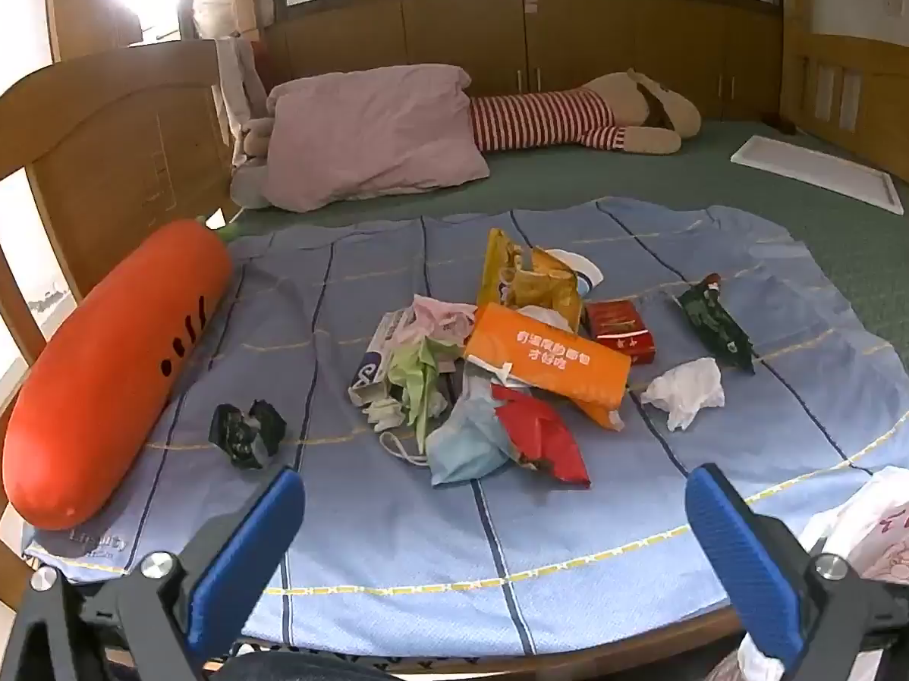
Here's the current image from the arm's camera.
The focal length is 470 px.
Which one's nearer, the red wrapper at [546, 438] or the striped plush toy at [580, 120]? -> red wrapper
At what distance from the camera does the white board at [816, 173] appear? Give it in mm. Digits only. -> 978
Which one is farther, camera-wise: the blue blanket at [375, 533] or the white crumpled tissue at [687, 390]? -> white crumpled tissue
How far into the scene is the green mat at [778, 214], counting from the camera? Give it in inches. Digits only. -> 29.9
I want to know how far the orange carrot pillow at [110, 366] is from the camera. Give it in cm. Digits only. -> 34.5
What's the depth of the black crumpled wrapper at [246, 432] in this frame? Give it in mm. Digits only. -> 363
